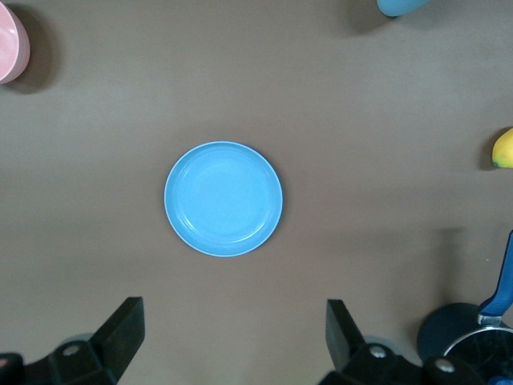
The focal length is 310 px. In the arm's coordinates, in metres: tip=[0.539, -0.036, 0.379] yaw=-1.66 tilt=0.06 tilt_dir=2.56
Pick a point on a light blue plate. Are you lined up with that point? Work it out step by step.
Light blue plate: pixel (224, 199)
Spot straight below the gripper: (256, 191)
Error right in the picture ≈ -0.054 m
Error up in the picture ≈ -0.013 m
Picture right, in the arm's axes = (cos(yaw), sin(yaw)) = (cos(-1.66), sin(-1.66)) = (-0.089, -0.996)
Picture up, in the arm's axes = (-sin(yaw), cos(yaw)) = (0.996, -0.089)
Move = error right × picture right + error up × picture up = -0.054 × (-0.089, -0.996) + (-0.013) × (0.996, -0.089) = (-0.008, 0.055) m
New position = tip + move = (0.539, -0.036) + (-0.008, 0.055) = (0.531, 0.019) m
Distance to move = √((-0.008)² + 0.055²) = 0.056 m
Lined up (within 0.02 m)? 0.056 ≥ 0.02, so no
